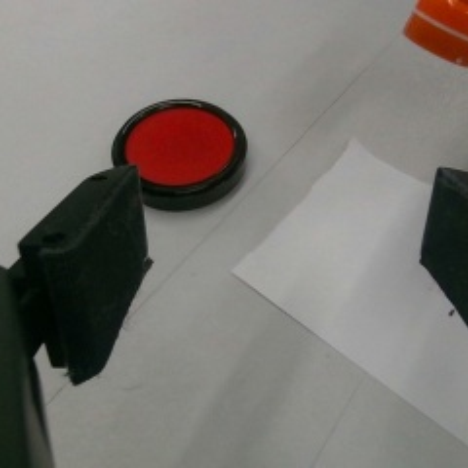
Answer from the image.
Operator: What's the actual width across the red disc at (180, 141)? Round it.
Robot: ~2 in
